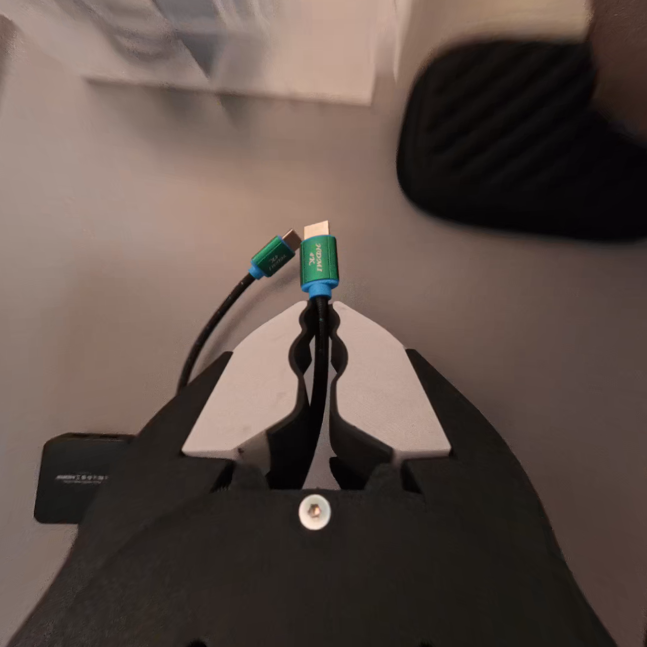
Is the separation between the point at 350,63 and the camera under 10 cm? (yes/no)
no
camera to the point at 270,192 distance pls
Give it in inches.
Maybe 8.5 in.
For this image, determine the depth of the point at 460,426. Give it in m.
Looks like 0.070 m.
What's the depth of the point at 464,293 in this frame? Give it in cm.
Around 19.2 cm.
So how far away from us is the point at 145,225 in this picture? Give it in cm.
Close to 23.0 cm.
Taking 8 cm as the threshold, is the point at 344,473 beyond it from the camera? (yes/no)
yes
